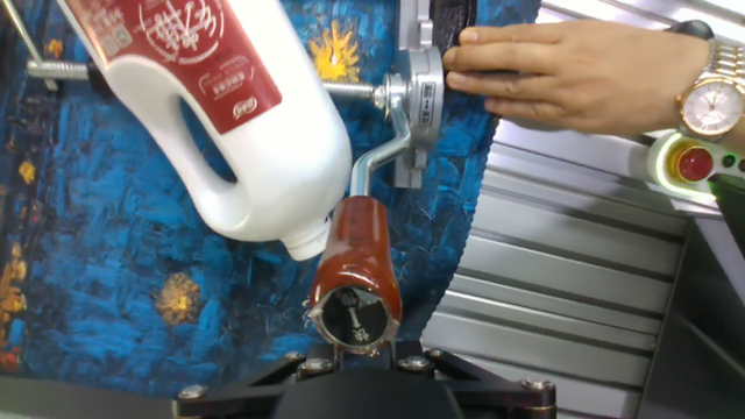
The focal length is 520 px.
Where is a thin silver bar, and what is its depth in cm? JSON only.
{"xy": [360, 177], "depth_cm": 31.5}
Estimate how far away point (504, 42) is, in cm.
39.6
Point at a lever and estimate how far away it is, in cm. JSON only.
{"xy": [359, 247], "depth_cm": 19.9}
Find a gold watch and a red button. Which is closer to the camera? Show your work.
Gold watch: pixel (709, 107), depth ≈ 34.7 cm
Red button: pixel (695, 163), depth ≈ 43.7 cm
Depths: 34.7 < 43.7
Answer: gold watch
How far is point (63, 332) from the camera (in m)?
0.46
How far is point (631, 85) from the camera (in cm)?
37.1
